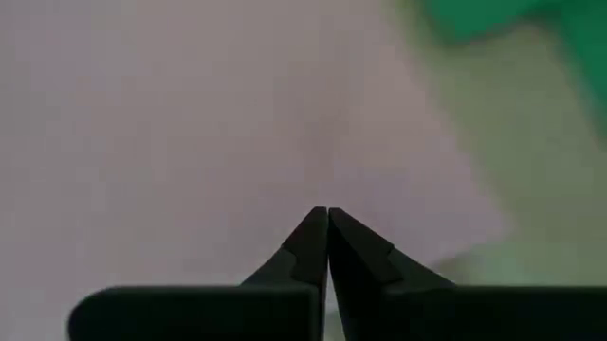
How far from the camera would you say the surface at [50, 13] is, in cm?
Approx. 13.9 centimeters.
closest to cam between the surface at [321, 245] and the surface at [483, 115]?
The surface at [321, 245].
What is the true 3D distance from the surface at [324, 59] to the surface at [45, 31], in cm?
Approx. 12.7 centimeters.
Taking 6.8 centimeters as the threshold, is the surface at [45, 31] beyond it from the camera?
Yes.
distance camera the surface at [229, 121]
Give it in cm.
Approx. 13.0 centimeters.
